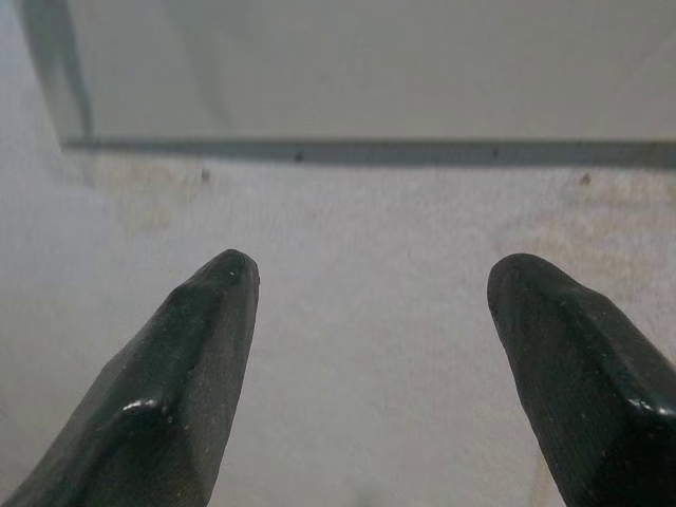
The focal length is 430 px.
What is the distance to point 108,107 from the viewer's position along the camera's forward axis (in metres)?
0.232

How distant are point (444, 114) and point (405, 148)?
22 mm

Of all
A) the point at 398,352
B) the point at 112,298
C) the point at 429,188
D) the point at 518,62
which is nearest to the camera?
the point at 518,62

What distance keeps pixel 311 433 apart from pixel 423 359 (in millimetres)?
111

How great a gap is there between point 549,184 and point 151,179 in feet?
0.676

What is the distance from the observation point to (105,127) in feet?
0.789

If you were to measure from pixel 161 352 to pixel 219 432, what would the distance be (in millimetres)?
21

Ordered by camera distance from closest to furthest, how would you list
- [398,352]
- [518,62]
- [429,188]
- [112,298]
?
1. [518,62]
2. [429,188]
3. [398,352]
4. [112,298]

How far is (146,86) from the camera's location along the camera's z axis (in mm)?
217

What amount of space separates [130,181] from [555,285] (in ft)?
0.796

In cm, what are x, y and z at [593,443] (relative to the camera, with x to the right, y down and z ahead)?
(3.7, 2.9, 6.3)

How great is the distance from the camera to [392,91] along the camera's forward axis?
0.173 metres

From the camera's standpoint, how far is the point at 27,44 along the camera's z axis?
23.3 cm

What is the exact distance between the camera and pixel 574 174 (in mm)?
165

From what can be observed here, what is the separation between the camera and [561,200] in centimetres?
17.0

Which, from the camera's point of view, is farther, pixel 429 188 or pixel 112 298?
pixel 112 298

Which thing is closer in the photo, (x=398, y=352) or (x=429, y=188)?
(x=429, y=188)

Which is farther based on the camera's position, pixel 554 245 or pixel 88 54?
pixel 88 54

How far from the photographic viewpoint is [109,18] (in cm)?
20.7

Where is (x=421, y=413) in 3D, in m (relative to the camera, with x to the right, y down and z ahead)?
(0.048, 0.095, 0.247)

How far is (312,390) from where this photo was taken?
0.895 feet

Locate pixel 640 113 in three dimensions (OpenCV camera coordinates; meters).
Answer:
(0.105, -0.047, 0.148)

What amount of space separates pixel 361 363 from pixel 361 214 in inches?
3.66
